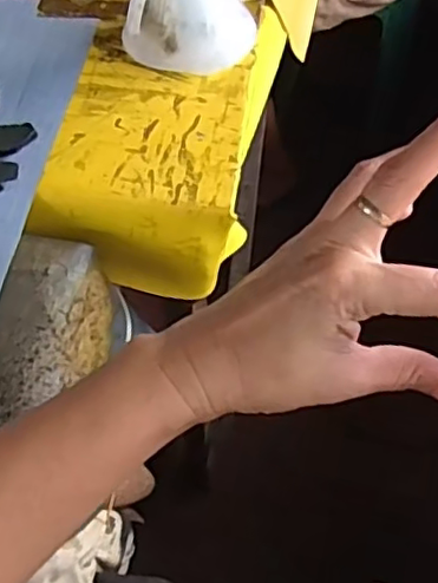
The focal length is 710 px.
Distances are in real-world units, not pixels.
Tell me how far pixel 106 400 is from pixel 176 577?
106.8 centimetres

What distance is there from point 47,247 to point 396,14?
1.125 m

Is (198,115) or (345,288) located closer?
(345,288)

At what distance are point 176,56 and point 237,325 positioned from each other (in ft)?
1.904

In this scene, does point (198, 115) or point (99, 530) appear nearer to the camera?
point (99, 530)

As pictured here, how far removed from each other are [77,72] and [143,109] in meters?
0.108

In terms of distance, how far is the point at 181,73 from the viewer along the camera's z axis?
2.633 feet

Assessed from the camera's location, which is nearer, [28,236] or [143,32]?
[28,236]

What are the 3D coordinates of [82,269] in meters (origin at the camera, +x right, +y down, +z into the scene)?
(-0.130, -0.021, 0.672)

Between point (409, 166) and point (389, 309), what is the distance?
0.057 m

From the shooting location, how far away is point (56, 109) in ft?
2.524

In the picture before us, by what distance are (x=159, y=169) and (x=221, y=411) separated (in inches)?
17.92

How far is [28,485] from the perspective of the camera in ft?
0.910

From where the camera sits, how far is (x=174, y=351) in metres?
0.302

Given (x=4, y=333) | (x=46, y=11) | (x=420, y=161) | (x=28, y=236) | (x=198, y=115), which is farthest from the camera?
(x=46, y=11)

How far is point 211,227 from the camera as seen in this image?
0.689 m

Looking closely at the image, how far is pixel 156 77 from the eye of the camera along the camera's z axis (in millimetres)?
807

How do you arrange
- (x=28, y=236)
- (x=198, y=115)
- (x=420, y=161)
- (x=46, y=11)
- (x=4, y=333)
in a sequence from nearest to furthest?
1. (x=420, y=161)
2. (x=4, y=333)
3. (x=28, y=236)
4. (x=198, y=115)
5. (x=46, y=11)

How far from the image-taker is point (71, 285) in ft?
2.145

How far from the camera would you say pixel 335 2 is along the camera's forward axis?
1386 millimetres

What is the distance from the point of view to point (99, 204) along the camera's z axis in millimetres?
695

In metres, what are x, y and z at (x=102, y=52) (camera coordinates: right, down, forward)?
(-0.141, -0.288, 0.838)

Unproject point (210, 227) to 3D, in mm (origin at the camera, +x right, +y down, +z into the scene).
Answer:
(-8, -63, 689)
